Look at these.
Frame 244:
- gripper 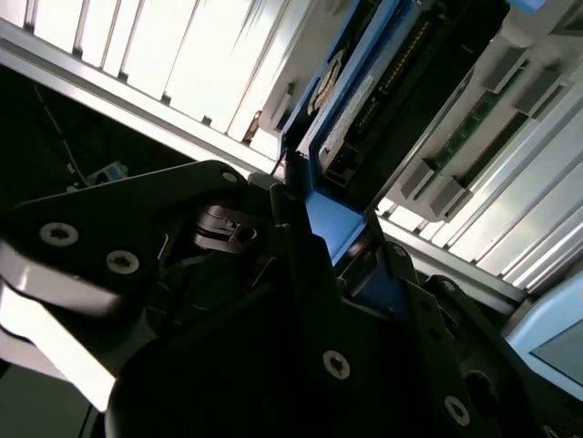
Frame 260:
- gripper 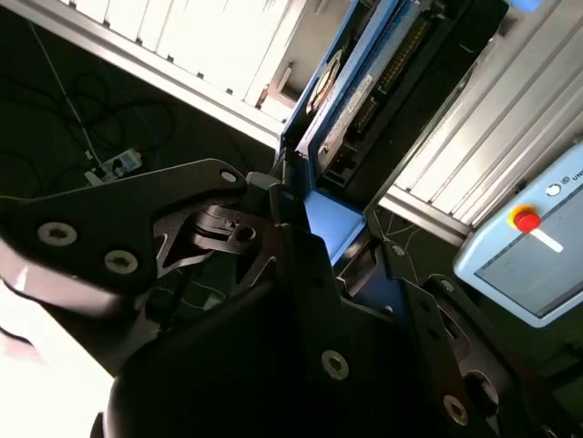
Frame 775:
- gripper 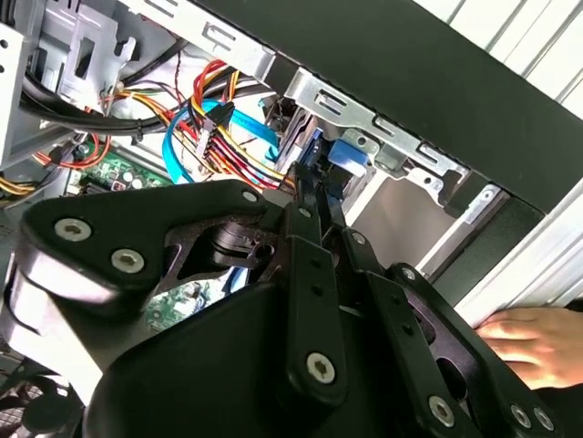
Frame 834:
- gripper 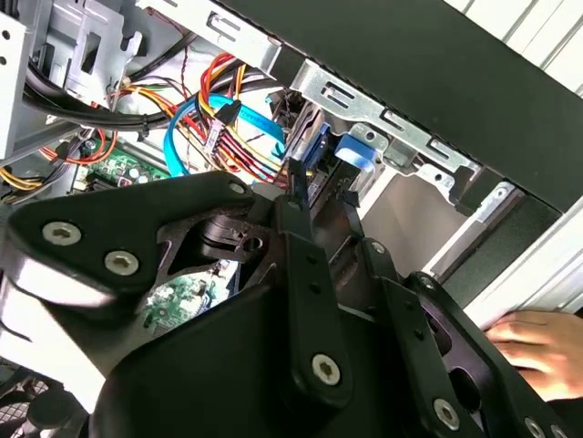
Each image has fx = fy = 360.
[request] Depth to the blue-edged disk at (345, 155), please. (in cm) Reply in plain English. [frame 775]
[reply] Estimated at 15.3 centimetres.
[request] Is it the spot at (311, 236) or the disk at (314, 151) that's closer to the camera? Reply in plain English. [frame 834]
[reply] That would be the spot at (311, 236).
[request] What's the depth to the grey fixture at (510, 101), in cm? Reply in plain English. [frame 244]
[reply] It's roughly 29.8 centimetres from the lens.
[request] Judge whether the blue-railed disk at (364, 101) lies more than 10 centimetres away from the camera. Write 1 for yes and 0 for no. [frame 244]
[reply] 1
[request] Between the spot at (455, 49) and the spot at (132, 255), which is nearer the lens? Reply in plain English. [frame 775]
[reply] The nearer one is the spot at (132, 255).
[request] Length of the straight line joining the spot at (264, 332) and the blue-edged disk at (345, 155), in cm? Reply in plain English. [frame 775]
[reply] About 9.7 centimetres, straight-line.
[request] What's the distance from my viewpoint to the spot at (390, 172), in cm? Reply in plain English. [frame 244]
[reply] Roughly 12.5 centimetres from the viewpoint.
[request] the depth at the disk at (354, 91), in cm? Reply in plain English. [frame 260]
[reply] 13.2 centimetres, roughly.
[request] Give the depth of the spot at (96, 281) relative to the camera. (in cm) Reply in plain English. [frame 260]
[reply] Approximately 6.3 centimetres.
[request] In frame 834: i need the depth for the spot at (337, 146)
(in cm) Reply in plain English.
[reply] It's roughly 15.2 centimetres from the lens.
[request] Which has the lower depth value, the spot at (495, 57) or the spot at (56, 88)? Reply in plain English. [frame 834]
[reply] Pretty sure it's the spot at (495, 57).
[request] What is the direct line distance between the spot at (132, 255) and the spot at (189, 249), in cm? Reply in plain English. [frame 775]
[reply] They're about 2.6 centimetres apart.
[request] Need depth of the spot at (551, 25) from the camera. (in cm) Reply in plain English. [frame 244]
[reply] Close to 27.3 centimetres.
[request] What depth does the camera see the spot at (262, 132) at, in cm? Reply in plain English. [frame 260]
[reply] About 47.2 centimetres from the camera.
